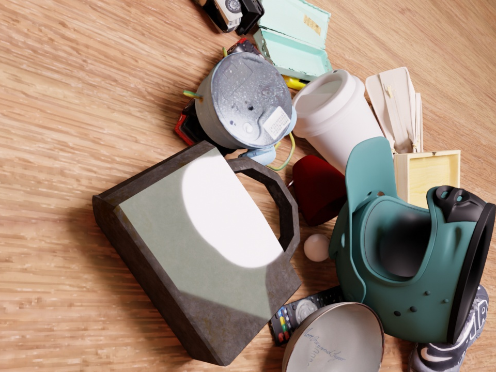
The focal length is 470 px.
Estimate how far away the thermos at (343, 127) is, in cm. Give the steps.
Edge pixels: (321, 75), (382, 136)
Physical size parallel to the image plane ≈ 14.3 cm
Apparent size = √((382 − 321)² + (136 − 75)²) = 86 px
Distance from the camera = focal length × physical size / apparent size = 470 × 14.3 / 86 = 78.2 cm
